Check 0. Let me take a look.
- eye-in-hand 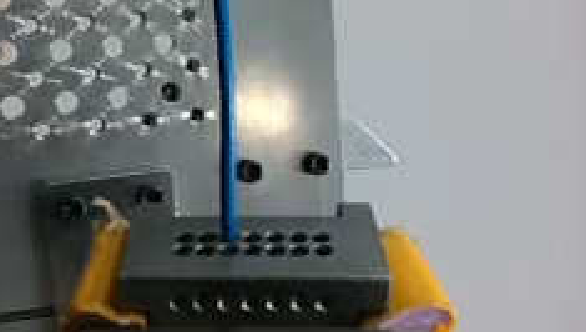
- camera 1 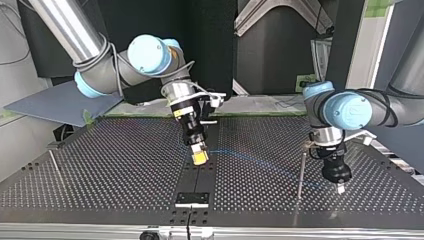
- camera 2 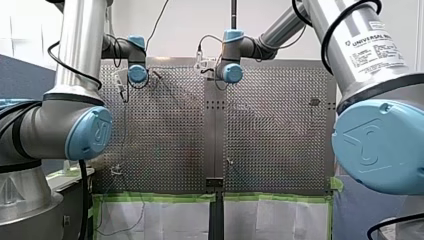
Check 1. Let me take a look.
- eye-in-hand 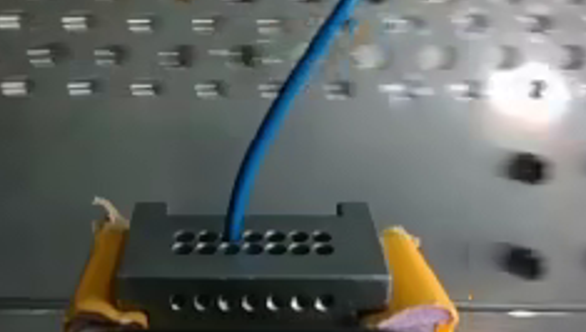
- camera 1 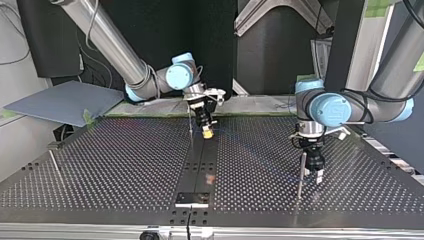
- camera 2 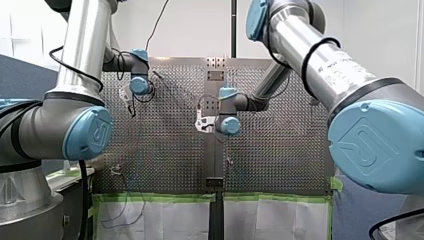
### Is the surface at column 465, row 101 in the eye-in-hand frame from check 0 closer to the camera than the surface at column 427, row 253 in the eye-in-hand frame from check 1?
no

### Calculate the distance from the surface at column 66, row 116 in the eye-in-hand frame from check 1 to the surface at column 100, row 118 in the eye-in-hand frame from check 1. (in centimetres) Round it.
about 1 cm

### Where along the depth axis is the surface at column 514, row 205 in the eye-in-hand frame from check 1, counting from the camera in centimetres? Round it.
about 24 cm

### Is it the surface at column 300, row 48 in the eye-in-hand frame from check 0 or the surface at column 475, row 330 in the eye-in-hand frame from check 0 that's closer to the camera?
the surface at column 300, row 48 in the eye-in-hand frame from check 0

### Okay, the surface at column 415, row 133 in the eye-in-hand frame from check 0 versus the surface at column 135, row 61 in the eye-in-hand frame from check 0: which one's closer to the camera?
the surface at column 135, row 61 in the eye-in-hand frame from check 0

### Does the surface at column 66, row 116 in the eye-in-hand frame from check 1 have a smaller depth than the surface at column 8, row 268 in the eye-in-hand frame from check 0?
yes

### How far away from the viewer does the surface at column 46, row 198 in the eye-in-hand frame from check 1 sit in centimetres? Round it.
about 23 cm

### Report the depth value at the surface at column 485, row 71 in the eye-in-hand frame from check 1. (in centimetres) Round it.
about 24 cm

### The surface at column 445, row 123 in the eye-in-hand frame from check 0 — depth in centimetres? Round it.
about 36 cm

